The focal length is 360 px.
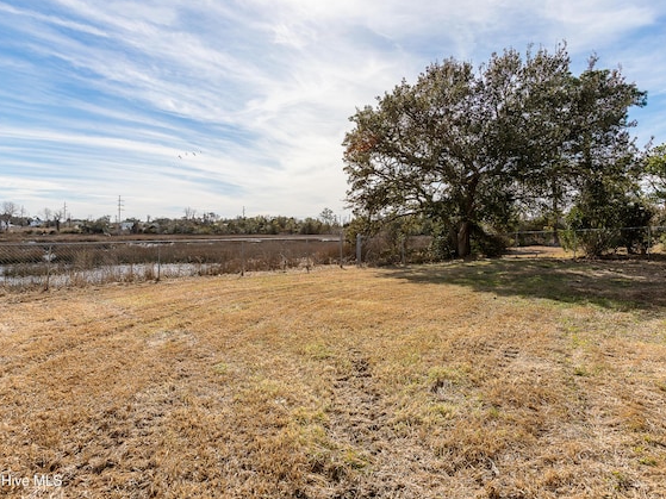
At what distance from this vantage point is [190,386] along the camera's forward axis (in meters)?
3.43

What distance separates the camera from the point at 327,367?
3.86 meters

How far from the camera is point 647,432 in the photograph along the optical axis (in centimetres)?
256

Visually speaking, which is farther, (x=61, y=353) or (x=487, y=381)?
(x=61, y=353)

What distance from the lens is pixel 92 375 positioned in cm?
361

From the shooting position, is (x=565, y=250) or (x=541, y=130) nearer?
(x=541, y=130)

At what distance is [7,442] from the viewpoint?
2.51 metres

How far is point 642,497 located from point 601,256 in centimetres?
1655

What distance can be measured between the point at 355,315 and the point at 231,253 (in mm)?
8638

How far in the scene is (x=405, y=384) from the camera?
11.3 ft

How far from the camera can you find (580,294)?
7.75 metres

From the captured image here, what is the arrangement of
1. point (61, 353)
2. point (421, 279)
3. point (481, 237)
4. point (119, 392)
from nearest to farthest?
point (119, 392)
point (61, 353)
point (421, 279)
point (481, 237)

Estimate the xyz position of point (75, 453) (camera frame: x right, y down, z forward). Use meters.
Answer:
(-1.71, 1.36, 2.42)

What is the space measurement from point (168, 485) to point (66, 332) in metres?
4.07

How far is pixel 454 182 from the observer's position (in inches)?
591

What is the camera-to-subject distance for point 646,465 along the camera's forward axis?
2.23 m

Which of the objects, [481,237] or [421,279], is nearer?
[421,279]

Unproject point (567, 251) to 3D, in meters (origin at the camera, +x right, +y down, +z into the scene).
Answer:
(11.75, 0.12, 18.06)

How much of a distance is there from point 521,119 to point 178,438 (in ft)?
47.0

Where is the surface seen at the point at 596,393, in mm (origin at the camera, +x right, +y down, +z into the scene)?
(2315, 1267, 3171)

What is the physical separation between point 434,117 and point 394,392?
43.3ft

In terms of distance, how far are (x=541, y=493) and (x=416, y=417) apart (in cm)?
98

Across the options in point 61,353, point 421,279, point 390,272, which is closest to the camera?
point 61,353
